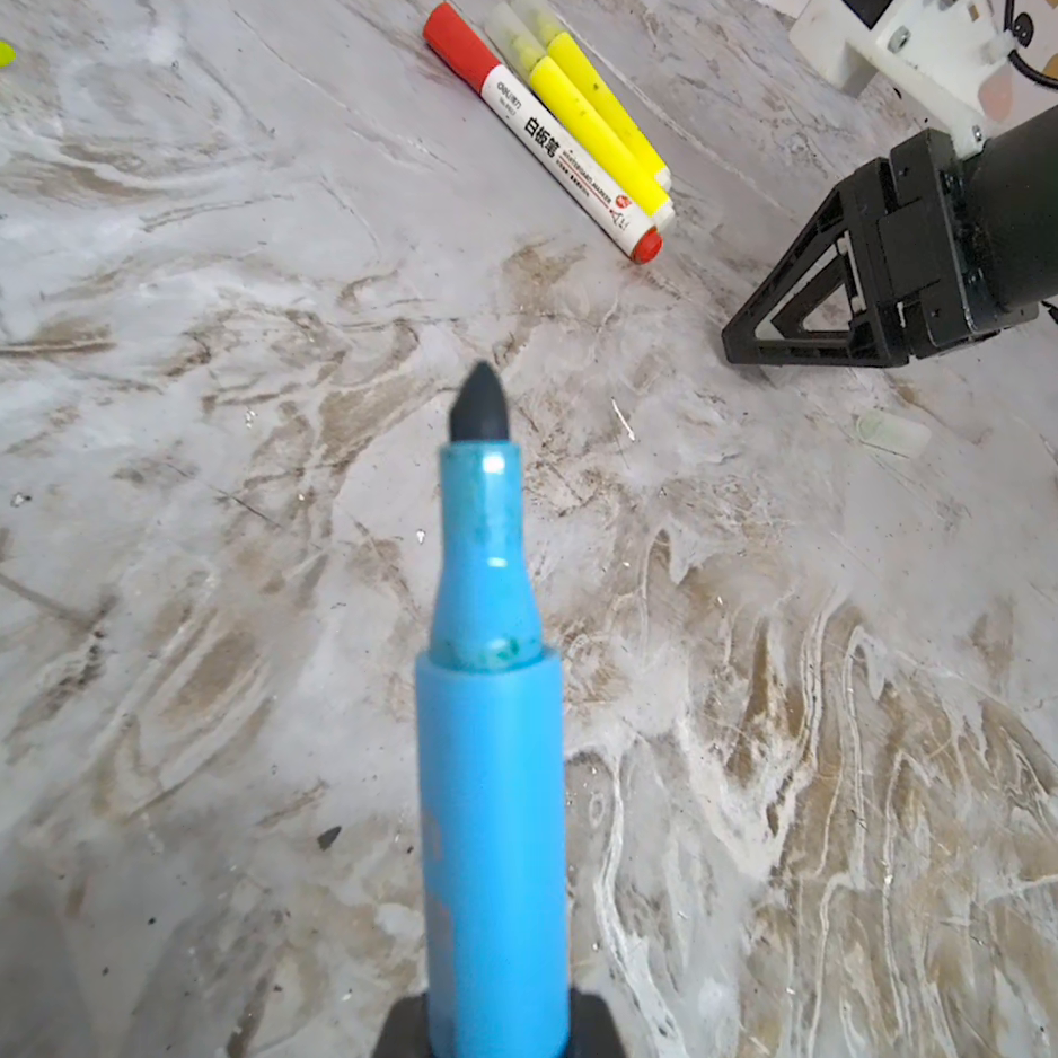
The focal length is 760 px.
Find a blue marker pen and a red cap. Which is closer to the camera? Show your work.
Blue marker pen: at (490, 672), depth ≈ 6.6 cm
Red cap: at (451, 37), depth ≈ 34.8 cm
Comparison: 6.6 < 34.8
Answer: blue marker pen
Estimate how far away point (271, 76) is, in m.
0.296
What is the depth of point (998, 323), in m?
0.289
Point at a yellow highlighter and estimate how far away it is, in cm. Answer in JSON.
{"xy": [564, 52], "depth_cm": 39.0}
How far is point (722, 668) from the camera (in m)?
0.265
